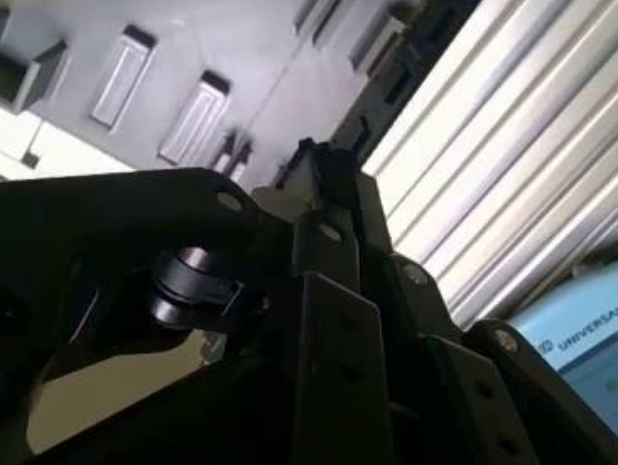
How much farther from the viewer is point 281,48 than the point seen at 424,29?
207 mm
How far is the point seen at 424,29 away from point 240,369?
100 mm
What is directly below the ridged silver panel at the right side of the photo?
A light blue item with printed lettering is below it.
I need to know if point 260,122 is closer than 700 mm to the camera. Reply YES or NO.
YES
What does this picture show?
A black jointed gripper reaches toward a grey surface with raised and slotted shapes, with a ridged, shiny silver panel and a light blue item off to the right.
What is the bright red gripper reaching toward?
The gripper is black, not bright red, and it's reaching toward a grey surface with raised and slotted shapes.
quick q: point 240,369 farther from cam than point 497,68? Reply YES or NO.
NO
